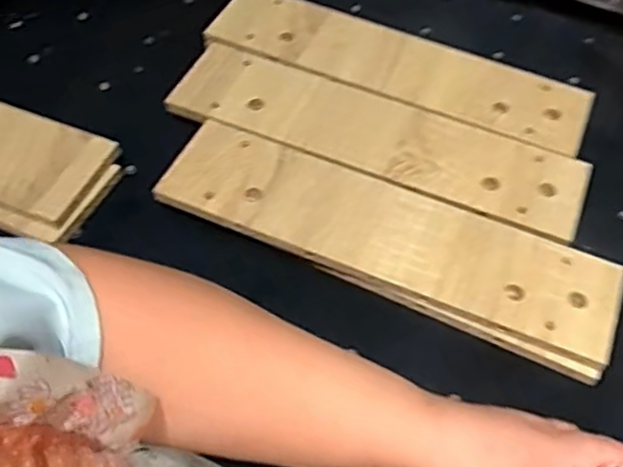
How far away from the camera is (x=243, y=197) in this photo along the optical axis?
21.93 inches

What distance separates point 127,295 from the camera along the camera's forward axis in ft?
1.099

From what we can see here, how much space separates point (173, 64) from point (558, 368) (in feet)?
1.510

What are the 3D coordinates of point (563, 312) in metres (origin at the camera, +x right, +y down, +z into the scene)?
(0.191, 0.060, 0.494)

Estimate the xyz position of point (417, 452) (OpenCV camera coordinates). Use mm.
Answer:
(54, 111, 336)

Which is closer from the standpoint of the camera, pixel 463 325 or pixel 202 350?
pixel 202 350

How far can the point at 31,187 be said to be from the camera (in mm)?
569

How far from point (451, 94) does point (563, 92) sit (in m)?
0.110

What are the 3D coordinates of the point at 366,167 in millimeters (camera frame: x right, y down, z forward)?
(48, -57, 572)

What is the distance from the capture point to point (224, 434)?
33.7 centimetres

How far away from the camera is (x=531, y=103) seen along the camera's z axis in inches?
24.23

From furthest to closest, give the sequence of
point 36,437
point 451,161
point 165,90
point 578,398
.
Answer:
point 165,90 > point 451,161 > point 578,398 > point 36,437

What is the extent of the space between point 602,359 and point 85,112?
49.8cm

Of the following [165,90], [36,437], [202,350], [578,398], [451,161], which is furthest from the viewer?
[165,90]

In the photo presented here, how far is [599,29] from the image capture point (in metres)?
0.713

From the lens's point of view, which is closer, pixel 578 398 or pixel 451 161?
pixel 578 398

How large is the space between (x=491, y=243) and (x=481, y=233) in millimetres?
12

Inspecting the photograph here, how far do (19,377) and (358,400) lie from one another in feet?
0.530

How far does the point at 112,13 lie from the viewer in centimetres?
74.2

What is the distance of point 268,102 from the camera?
62.2 cm

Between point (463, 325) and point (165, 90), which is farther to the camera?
point (165, 90)

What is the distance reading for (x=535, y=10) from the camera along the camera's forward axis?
0.734 metres

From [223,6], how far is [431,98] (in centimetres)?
25.0
